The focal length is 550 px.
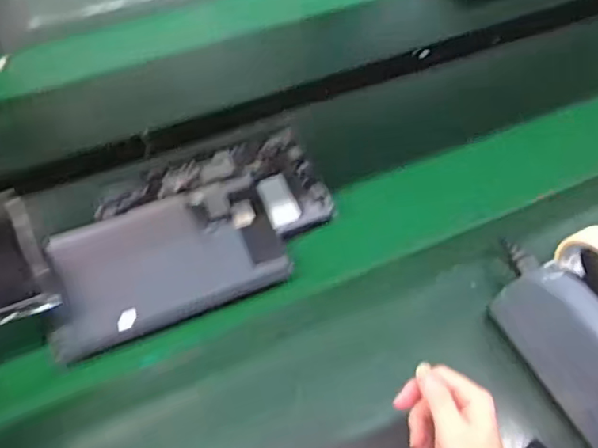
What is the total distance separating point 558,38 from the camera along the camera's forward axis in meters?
1.046

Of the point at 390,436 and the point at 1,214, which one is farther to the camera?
the point at 1,214

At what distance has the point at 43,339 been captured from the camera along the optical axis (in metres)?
0.631

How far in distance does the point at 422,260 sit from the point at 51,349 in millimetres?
428

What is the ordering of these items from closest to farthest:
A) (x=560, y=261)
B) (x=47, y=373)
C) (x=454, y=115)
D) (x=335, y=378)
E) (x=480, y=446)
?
(x=480, y=446)
(x=560, y=261)
(x=335, y=378)
(x=47, y=373)
(x=454, y=115)

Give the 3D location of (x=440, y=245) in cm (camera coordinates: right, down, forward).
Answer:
(17.9, 2.7, 66.9)

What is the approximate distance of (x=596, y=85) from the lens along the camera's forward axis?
1046 mm

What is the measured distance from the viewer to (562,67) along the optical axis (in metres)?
1.077

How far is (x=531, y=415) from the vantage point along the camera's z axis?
53.9cm

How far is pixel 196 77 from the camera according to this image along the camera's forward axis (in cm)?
107.8

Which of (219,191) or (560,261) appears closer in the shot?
(560,261)

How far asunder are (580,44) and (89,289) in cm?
98.1

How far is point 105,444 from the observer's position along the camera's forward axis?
1.691 feet

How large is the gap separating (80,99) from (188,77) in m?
0.192

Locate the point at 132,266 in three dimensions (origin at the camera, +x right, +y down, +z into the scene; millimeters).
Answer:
(-189, 48, 661)

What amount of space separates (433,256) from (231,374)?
0.270 m

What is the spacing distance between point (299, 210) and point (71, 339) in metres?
0.288

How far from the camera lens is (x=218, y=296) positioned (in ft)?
2.138

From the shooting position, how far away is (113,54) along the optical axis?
3.351ft

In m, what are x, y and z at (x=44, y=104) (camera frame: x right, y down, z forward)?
(-0.426, -0.205, 0.983)

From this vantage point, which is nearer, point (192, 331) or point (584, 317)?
point (584, 317)

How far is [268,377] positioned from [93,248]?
0.844 feet

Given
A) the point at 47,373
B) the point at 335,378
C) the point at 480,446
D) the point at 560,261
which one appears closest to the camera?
the point at 480,446
